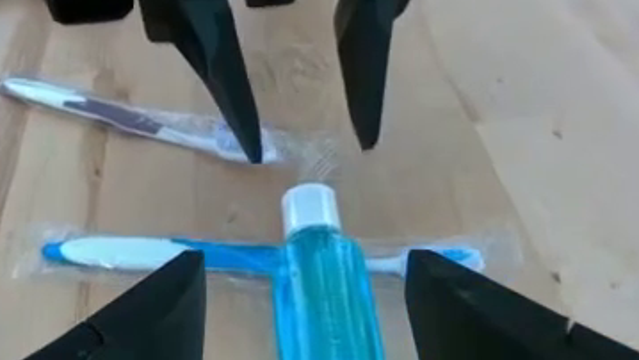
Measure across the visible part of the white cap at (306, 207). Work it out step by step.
Real span ~ 2.1 cm
Edges: (283, 212), (336, 202)
Span in pixels = sqrt((336 - 283)**2 + (212 - 202)**2) = 54 px
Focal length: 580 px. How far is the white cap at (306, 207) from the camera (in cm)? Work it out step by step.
Distance from the camera = focal length * real span / span in pixels = 580 * 2.1 / 54 = 22.6 cm
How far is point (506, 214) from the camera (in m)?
0.25
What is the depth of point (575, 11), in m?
0.34
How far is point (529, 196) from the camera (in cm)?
25.3
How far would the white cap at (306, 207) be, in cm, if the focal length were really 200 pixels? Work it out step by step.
Distance from the camera = focal length * real span / span in pixels = 200 * 2.1 / 54 = 7.8 cm
